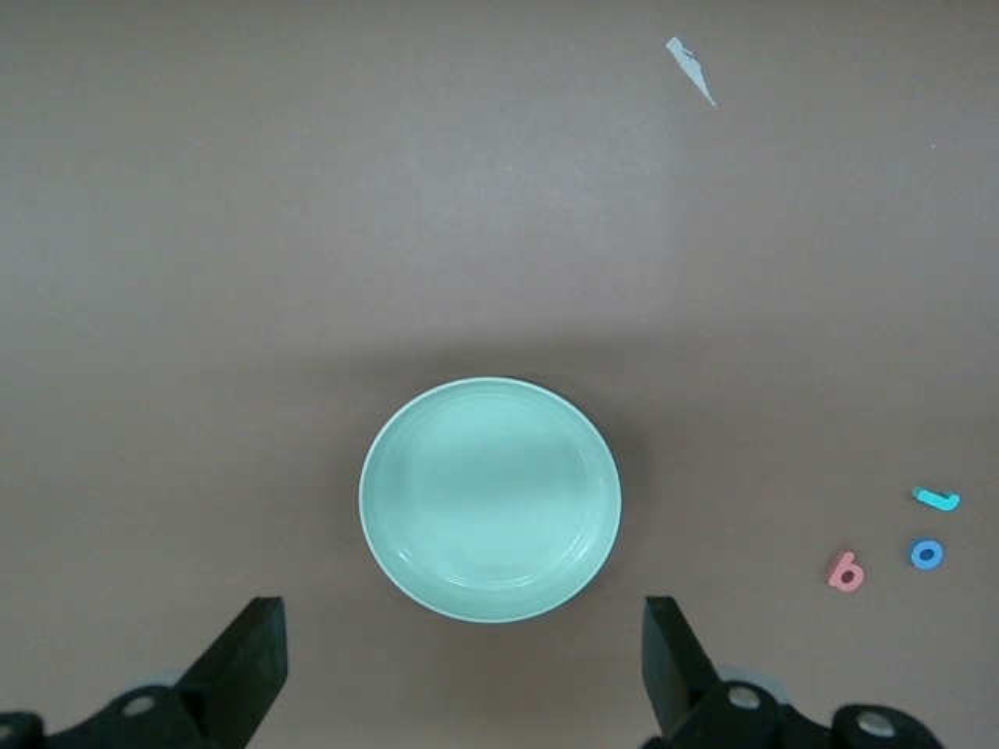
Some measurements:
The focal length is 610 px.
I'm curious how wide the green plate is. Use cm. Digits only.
19.7
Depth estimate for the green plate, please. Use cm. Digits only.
47.6
